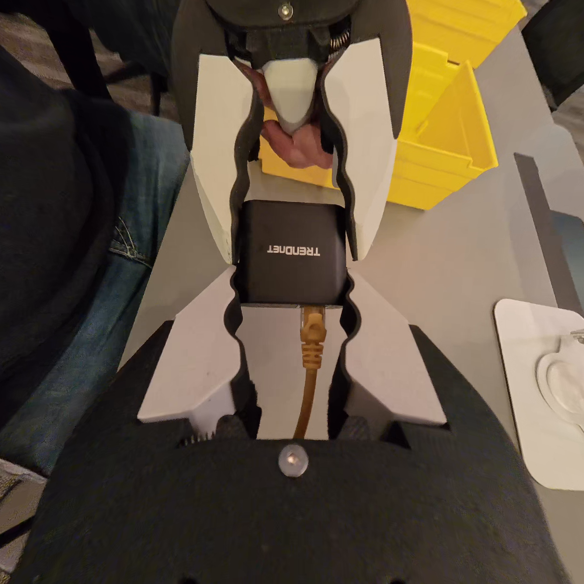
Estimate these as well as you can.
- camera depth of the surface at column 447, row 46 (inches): 21.6
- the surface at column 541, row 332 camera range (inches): 13.7
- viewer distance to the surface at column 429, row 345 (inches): 3.2
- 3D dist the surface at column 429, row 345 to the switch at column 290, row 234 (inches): 3.0
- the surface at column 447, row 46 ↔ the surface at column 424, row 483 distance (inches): 33.0
